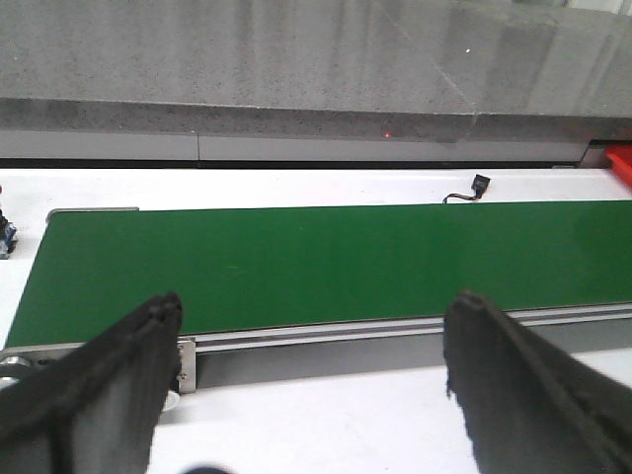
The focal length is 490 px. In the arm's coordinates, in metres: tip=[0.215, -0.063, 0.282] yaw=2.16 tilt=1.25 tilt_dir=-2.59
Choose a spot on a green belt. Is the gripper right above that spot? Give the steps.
Green belt: at (316, 257)
Spot straight below the gripper: below the picture
Gap right in the picture ≈ 0.031 m
Gap up in the picture ≈ 0.256 m
Picture right, in the arm's axes = (cos(yaw), sin(yaw)) = (cos(2.16), sin(2.16)) = (-0.556, 0.831)
Picture up, in the arm's axes = (-sin(yaw), cos(yaw)) = (-0.831, -0.556)
Move = gap right · picture right + gap up · picture up = 0.031 · (-0.556, 0.831) + 0.256 · (-0.831, -0.556) = (-0.230, -0.117) m
Goal = tip + move = (0.215, -0.063) + (-0.230, -0.117) = (-0.015, -0.180) m
Distance to move = √((-0.230)² + (-0.117)²) = 0.258 m
Lined up (within 0.02 m)? 0.258 ≥ 0.02, so no
